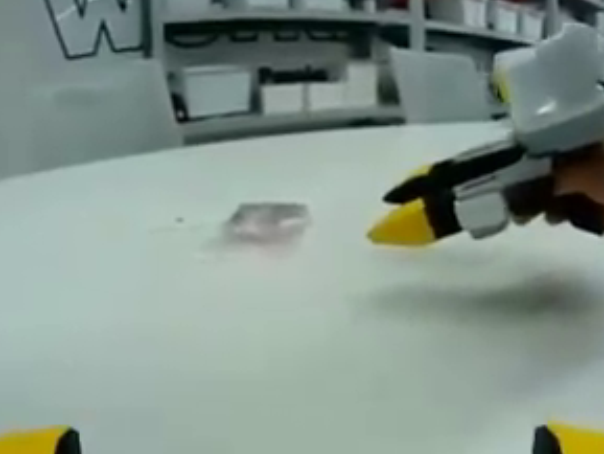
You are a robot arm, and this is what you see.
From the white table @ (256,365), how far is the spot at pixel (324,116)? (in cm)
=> 285.5
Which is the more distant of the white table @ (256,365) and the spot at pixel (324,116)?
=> spot at pixel (324,116)
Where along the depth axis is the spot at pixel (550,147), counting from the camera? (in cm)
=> 24.8
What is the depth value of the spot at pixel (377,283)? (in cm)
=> 34.4
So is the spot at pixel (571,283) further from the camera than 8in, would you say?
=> Yes.
